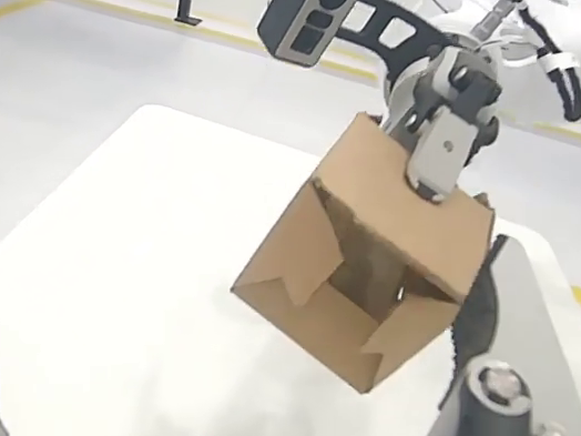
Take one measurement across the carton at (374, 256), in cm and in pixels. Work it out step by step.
Real size ~ 8.9 cm
Edges: (305, 350), (420, 195)
Apparent size = sqrt((420 - 305)**2 + (350 - 195)**2) = 193 px
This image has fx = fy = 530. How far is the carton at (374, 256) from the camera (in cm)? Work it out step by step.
Distance from the camera = focal length * real size / apparent size = 530 * 8.9 / 193 = 24.4 cm
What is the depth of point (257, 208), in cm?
61.2
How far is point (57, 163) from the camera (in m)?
1.72
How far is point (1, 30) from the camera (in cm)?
256.3
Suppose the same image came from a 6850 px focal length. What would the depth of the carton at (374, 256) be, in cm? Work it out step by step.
Distance from the camera = focal length * real size / apparent size = 6850 * 8.9 / 193 = 315.9 cm
